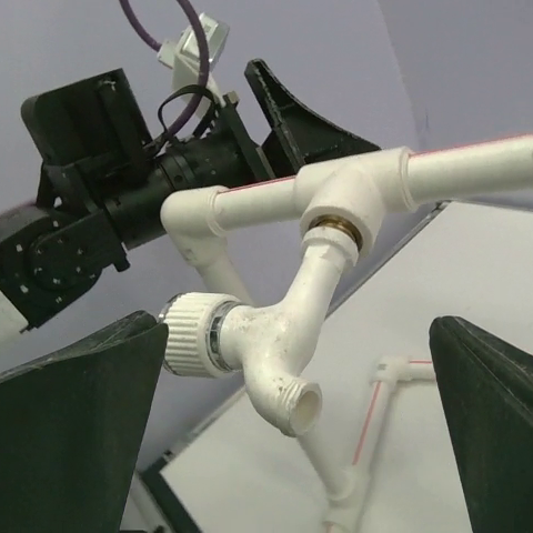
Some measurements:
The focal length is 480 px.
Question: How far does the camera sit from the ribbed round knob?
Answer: 20.0 centimetres.

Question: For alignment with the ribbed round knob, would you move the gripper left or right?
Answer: Left.

